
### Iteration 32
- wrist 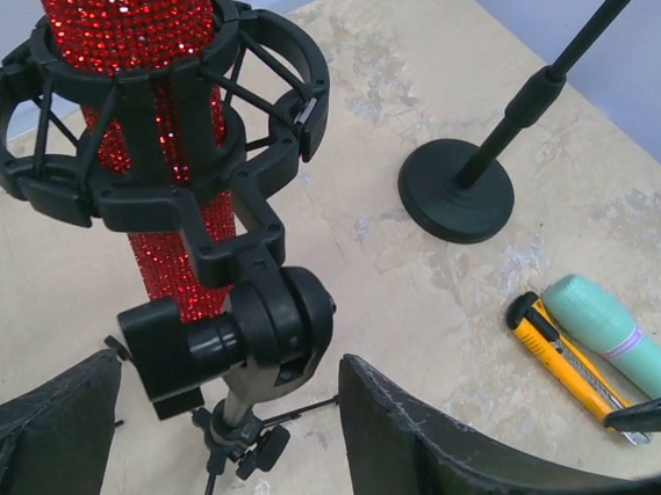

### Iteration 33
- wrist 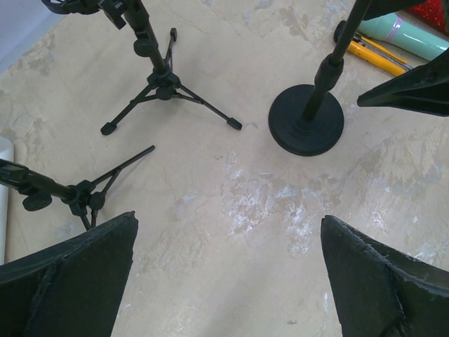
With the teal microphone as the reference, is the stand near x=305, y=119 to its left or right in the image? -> left
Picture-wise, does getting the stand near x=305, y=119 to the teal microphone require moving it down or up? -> up
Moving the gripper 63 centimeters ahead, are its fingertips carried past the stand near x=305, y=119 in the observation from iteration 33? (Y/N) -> Y
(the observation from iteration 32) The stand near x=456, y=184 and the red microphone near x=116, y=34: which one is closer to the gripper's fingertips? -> the red microphone
